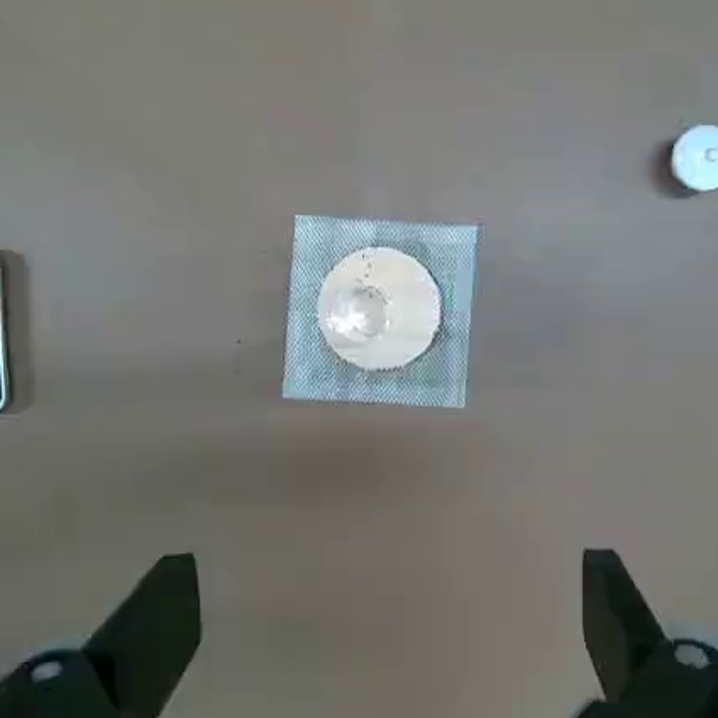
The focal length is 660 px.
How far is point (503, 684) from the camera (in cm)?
58.9
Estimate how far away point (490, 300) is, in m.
0.57
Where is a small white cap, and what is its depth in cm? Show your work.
Pixel: (706, 153)
Endpoints: (704, 126), (704, 190)
Size in pixels = 190 - 126 = 64 px
Actual size ≈ 5.1 cm
Depth = focal length * actual size / size in pixels = 660 * 5.1 / 64 = 52.6 cm
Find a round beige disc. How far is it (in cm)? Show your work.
Pixel: (380, 302)
Endpoints: (319, 309), (439, 309)
Size in pixels = 439 - 319 = 120 px
Actual size ≈ 8.1 cm
Depth = focal length * actual size / size in pixels = 660 * 8.1 / 120 = 44.5 cm
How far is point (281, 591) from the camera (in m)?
0.59
